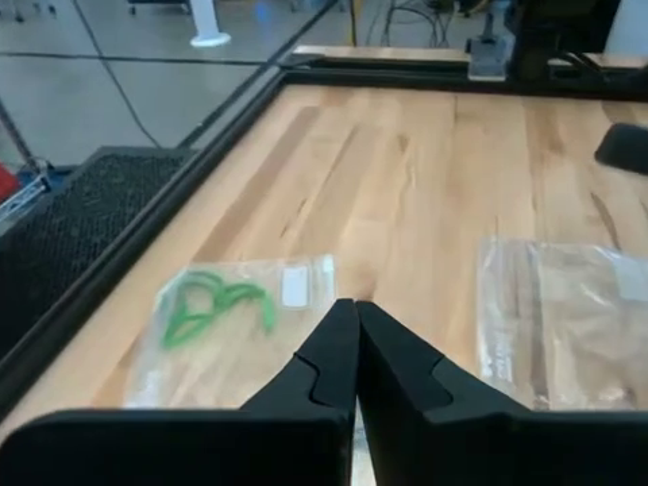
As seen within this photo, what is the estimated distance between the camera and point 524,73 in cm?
61.6

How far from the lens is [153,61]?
303.3cm

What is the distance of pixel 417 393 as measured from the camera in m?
0.062

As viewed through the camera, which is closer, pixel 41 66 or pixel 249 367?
pixel 249 367

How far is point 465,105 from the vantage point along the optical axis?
24.23 inches

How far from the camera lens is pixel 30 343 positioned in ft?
1.081

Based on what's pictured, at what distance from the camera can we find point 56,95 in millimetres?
2693

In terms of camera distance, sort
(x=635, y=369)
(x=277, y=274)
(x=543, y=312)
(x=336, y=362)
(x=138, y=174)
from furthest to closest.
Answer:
(x=138, y=174)
(x=277, y=274)
(x=543, y=312)
(x=635, y=369)
(x=336, y=362)

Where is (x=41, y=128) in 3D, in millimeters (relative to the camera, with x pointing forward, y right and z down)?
(2365, -1553, -626)

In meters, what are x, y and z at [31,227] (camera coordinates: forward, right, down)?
(0.713, -0.485, -0.026)

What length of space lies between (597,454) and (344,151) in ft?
1.718

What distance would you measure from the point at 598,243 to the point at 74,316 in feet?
1.507

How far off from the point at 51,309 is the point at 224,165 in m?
0.259

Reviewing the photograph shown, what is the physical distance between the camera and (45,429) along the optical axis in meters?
0.034

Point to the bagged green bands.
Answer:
[211,304]

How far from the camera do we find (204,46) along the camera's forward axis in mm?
3177

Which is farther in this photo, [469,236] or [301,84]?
[301,84]

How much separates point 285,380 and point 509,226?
0.402 meters
